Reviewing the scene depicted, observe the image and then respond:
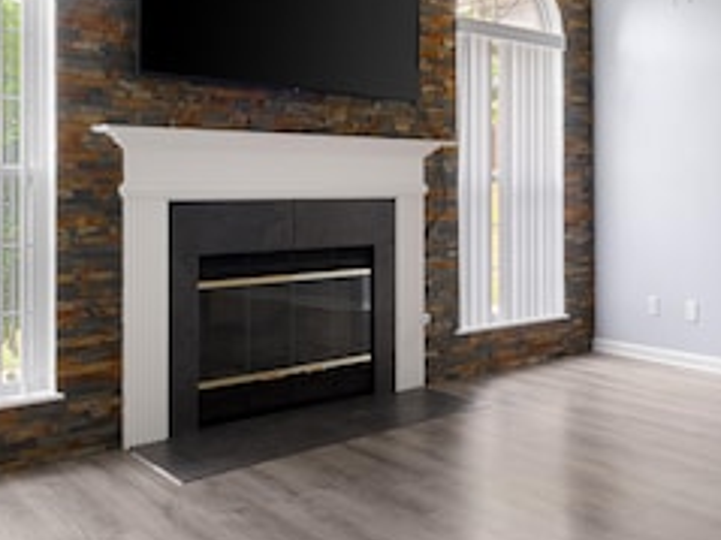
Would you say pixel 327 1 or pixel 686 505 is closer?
pixel 686 505

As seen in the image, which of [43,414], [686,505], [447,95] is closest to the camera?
[686,505]

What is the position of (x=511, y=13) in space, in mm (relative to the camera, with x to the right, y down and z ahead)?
(1000, -1698, 5674)

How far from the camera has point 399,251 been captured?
16.8 feet

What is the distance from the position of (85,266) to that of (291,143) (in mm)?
1098

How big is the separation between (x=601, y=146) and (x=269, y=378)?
8.98ft

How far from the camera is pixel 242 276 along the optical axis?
467 centimetres

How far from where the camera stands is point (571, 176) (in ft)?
19.4

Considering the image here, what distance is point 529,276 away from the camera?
228 inches

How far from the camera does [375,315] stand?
511 centimetres

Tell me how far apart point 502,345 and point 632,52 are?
2.13m

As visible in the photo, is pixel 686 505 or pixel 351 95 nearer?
pixel 686 505

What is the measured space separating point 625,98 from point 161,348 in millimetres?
3285

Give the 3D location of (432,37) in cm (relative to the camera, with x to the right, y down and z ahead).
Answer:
(44, -138, 520)

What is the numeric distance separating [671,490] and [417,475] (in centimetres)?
103

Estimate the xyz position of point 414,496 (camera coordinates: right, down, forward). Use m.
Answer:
(0.24, 0.86, 3.52)

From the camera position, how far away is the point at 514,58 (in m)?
5.60

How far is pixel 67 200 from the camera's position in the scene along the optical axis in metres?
4.24

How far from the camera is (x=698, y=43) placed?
17.0 feet

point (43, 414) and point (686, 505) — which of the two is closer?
point (686, 505)

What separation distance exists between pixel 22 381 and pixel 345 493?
159 cm

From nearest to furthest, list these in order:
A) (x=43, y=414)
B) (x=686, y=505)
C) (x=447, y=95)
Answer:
(x=686, y=505) < (x=43, y=414) < (x=447, y=95)

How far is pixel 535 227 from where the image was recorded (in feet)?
19.0
